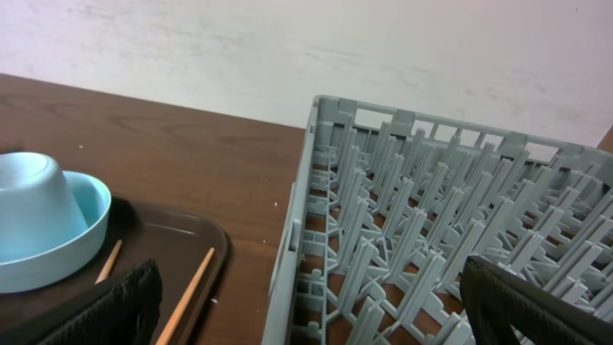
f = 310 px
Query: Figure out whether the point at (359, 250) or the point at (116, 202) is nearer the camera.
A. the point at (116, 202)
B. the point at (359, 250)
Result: B
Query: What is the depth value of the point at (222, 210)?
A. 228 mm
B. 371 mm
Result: B
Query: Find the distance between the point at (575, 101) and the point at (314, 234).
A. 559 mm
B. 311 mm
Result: A
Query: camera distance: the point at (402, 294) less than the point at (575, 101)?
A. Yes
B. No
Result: A
